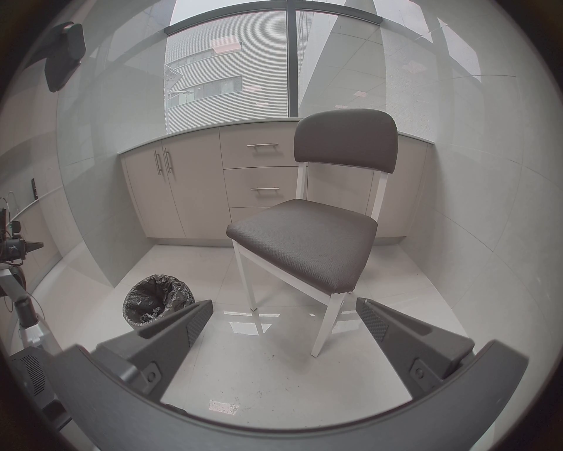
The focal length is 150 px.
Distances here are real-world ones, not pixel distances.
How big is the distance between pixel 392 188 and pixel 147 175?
1.529m

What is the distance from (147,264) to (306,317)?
44.40 inches

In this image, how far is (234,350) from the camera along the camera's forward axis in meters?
0.477

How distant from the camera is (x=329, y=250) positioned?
331 millimetres

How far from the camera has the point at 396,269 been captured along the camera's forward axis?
0.828 m

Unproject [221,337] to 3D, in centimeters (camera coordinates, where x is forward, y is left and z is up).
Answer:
(51.9, 25.2, -46.5)

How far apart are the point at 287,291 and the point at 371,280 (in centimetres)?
49.6

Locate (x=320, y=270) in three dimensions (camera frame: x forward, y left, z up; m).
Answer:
(0.278, -0.075, -0.084)

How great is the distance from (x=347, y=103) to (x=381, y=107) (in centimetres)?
30.5

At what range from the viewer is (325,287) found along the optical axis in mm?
258

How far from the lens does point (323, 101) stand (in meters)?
0.893

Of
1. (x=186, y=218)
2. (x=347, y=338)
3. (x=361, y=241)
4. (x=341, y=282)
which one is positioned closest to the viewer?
(x=341, y=282)

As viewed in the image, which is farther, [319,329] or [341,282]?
[319,329]

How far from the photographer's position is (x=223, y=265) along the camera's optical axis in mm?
910

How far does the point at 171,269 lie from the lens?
0.838 m

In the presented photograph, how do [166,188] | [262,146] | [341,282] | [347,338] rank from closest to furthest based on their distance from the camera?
[341,282] → [347,338] → [262,146] → [166,188]

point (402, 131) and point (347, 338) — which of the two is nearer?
point (347, 338)

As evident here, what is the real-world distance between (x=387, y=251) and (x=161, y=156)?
165.1 centimetres

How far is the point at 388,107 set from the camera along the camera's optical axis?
0.850m

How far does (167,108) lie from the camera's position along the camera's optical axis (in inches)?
37.24

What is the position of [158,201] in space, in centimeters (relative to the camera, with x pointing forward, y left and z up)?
(83.4, 82.8, 16.7)

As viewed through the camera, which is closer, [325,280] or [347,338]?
[325,280]

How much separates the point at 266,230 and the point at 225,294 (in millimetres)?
532
